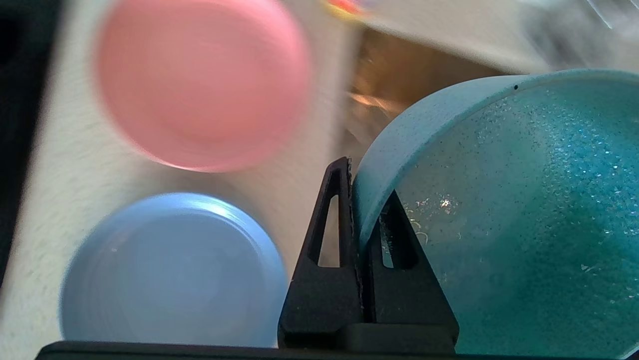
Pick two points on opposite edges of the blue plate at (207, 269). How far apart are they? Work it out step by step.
Real size ~ 20.3 cm
Endpoints: (69, 264), (286, 272)
Apparent size = sqrt((286 - 69)**2 + (272 - 264)**2) = 217 px
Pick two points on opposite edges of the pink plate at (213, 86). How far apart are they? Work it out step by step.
Real size ~ 21.9 cm
Endpoints: (95, 86), (310, 86)
Apparent size = 310 - 95 = 215 px
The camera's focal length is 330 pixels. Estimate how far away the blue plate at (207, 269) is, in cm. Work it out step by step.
Distance = focal length * real size / apparent size = 330 * 20.3 / 217 = 30.9 cm
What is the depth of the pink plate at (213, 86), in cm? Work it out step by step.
Distance = focal length * real size / apparent size = 330 * 21.9 / 215 = 33.6 cm
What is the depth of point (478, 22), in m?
0.440
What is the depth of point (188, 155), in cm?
34.0
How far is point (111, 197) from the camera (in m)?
0.324
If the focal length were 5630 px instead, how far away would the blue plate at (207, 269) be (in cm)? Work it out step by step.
Distance = focal length * real size / apparent size = 5630 * 20.3 / 217 = 526.7 cm
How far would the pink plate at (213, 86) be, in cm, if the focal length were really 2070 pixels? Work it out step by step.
Distance = focal length * real size / apparent size = 2070 * 21.9 / 215 = 210.9 cm
